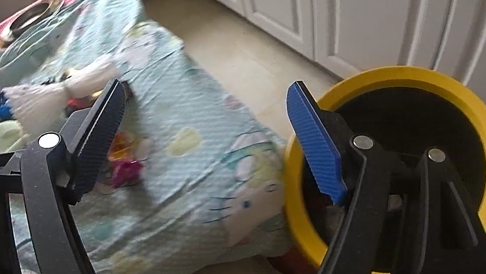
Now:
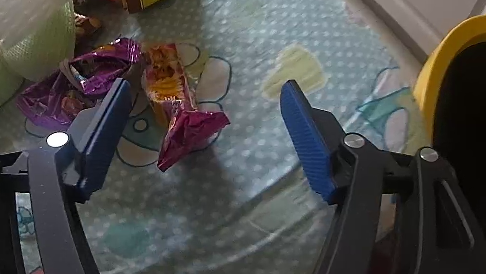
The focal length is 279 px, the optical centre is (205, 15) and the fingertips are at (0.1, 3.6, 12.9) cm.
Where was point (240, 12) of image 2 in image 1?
[159, 110]
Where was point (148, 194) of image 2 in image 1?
[113, 207]
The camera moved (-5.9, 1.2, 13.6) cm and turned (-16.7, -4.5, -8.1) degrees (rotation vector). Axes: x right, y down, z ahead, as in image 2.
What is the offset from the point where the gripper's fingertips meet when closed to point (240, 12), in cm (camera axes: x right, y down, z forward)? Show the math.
Match in image 1: (159, 110)
Lens distortion: too large to triangulate
Estimated depth ≈ 18.1 cm
Right of the camera = (x - centre x) * depth / focal length = (240 - 205) * 18.1 / 279 = 2.3 cm
Down from the camera = (y - centre y) * depth / focal length = (12 - 15) * 18.1 / 279 = -0.2 cm
From the fingertips = (right, down, depth) - fingertips = (2.3, -0.2, 18.1) - (0.1, 3.6, 12.9) = (2.2, -3.8, 5.2) cm
Between the fingers? no
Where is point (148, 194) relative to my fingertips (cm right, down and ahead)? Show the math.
Match in image 1: (113, 207)
Lens distortion: too large to triangulate
Estimated depth ≈ 11.0 cm
Right of the camera ≈ -2.7 cm
Down from the camera ≈ 8.5 cm
From the fingertips = (right, down, depth) - fingertips = (-2.7, 8.5, 11.0) - (0.1, 3.6, 12.9) = (-2.8, 4.9, -1.9) cm
Between the fingers? no
